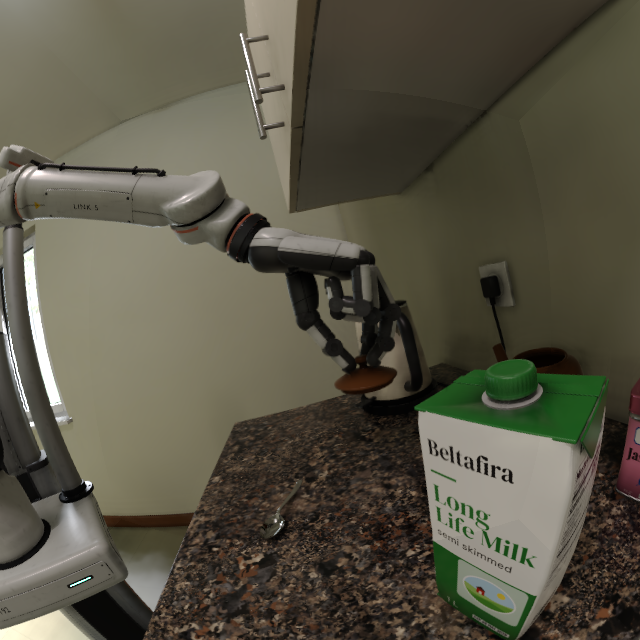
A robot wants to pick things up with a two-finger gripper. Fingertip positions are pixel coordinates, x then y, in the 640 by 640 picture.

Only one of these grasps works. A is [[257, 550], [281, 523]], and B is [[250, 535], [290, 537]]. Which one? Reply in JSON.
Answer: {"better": "B", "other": "finger_hits_object"}

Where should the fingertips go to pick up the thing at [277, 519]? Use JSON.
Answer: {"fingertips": [[262, 517], [297, 516]]}

